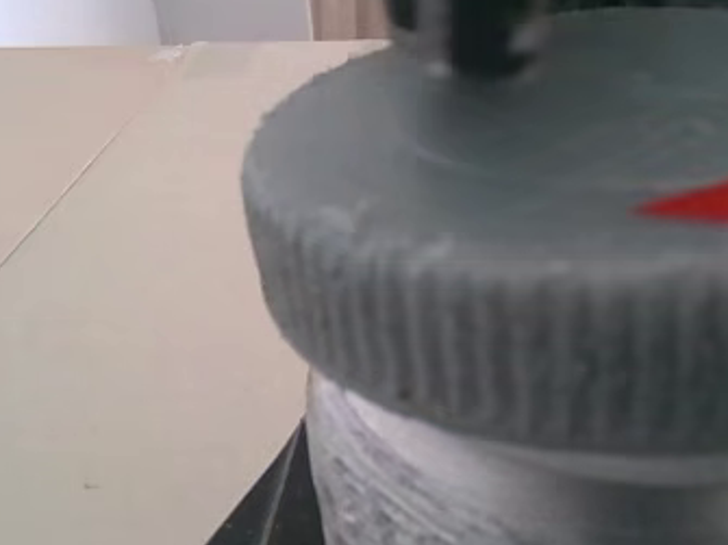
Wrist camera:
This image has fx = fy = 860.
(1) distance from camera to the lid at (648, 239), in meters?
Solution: 0.051
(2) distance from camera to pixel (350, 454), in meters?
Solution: 0.058
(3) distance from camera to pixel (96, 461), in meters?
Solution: 0.298
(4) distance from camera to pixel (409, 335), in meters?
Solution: 0.055
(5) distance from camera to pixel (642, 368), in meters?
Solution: 0.050
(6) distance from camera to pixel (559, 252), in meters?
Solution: 0.051
